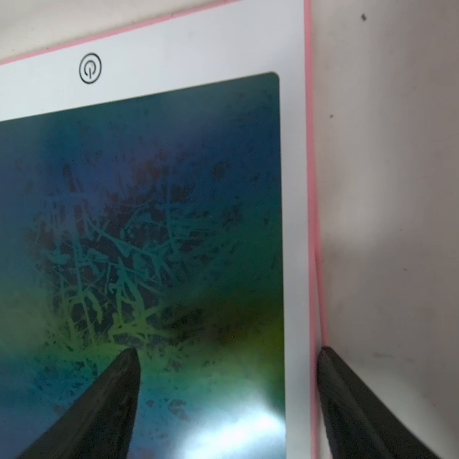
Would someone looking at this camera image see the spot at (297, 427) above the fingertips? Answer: no
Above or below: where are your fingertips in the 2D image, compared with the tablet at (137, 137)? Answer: below
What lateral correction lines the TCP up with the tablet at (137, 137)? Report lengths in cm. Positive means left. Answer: 4.0
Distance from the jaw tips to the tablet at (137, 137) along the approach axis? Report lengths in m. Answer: 0.050
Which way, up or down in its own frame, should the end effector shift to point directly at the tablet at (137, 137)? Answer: up
